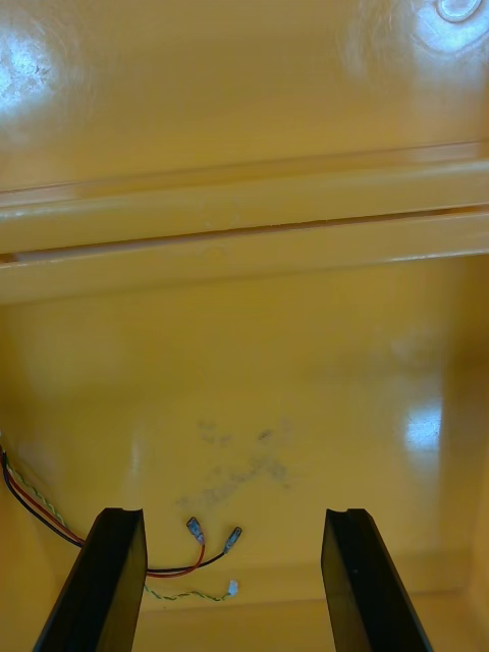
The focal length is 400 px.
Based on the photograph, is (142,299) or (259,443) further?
(259,443)

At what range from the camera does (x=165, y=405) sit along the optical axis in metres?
0.233

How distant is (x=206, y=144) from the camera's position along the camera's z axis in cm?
18.3

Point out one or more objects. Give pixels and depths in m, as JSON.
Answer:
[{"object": "yellow bin", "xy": [245, 336], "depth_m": 0.218}]

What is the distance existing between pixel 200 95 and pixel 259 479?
0.706 feet

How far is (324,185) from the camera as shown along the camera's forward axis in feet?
0.423

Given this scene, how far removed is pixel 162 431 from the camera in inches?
9.42

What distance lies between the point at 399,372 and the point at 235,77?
0.172 metres

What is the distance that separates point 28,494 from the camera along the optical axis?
253mm

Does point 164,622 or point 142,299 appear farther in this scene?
point 164,622

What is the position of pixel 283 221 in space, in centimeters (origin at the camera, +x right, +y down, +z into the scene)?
(1.6, -3.4, 13.3)

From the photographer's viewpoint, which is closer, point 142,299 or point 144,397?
point 142,299

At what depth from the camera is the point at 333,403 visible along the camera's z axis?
0.769 ft

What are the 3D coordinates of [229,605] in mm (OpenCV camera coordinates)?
(-5, 208, 296)

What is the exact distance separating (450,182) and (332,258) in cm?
4.4

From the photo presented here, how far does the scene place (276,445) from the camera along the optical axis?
0.244 meters

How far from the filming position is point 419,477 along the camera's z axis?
256 mm

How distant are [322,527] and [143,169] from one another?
0.247 metres
